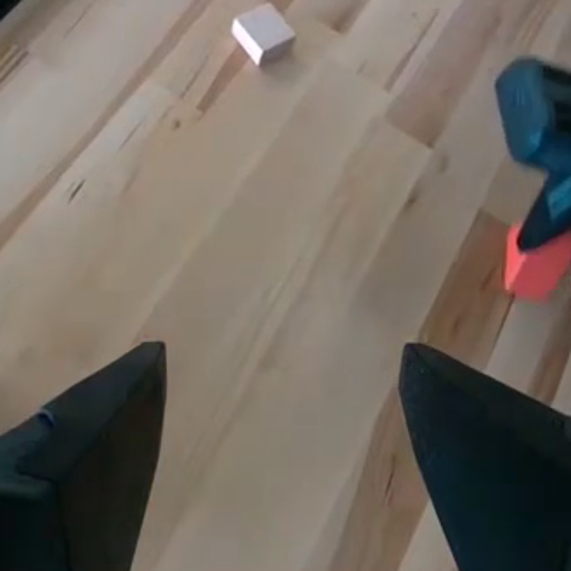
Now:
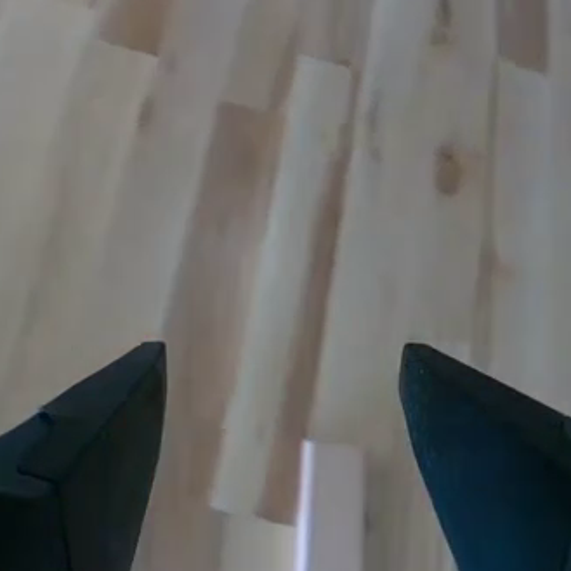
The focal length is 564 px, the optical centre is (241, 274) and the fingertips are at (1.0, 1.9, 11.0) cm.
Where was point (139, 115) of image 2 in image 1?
[407, 198]
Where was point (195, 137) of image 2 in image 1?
[450, 235]
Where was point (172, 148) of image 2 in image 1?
[428, 238]
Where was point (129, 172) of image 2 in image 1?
[386, 248]
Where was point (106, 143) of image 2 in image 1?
[372, 215]
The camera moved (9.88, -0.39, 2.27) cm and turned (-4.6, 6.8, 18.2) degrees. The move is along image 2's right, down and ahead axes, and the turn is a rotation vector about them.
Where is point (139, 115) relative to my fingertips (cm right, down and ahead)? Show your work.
In image 1: (407, 198)
Lens distortion: small
With the camera's turn undone = (407, 198) rotated by (4.6, -6.8, -18.2) degrees = (301, 117)
Shift in x = 301 − 139 = 162 px
Pixels from centre = 301 − 241 = 60 px
Depth = (focal length × move right − pixels from centre × move ahead) / shift = (564 × 9.88 − 60 × 2.27) / 162 = (5572.32 − 136.2) / 162 = 5436.12 / 162 = 33.6 cm
Right of the camera = (x − centre x) × depth / focal length = (139 − 241) × 33.6 / 564 = -6.1 cm
Down from the camera = (y − centre y) × depth / focal length = (115 − 274) × 33.6 / 564 = -9.5 cm
Offset = (right, down, depth) − fingertips = (-6.1, -9.5, 33.6) − (1.0, 1.9, 11.0) = (-7.1, -11.4, 22.6) cm
Between the fingers? no
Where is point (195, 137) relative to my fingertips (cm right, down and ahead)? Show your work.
In image 1: (450, 235)
Lens distortion: small
With the camera's turn undone = (450, 235) rotated by (4.6, -6.8, -18.2) degrees = (351, 140)
Shift in x = 351 − 195 = 156 px
Pixels from centre = 351 − 241 = 110 px
Depth = (focal length × move right − pixels from centre × move ahead) / shift = (564 × 9.88 − 110 × 2.27) / 156 = (5572.32 − 249.7) / 156 = 5322.62 / 156 = 34.1 cm
Right of the camera = (x − centre x) × depth / focal length = (195 − 241) × 34.1 / 564 = -2.8 cm
Down from the camera = (y − centre y) × depth / focal length = (137 − 274) × 34.1 / 564 = -8.3 cm
Offset = (right, down, depth) − fingertips = (-2.8, -8.3, 34.1) − (1.0, 1.9, 11.0) = (-3.8, -10.2, 23.1) cm
Between the fingers? no
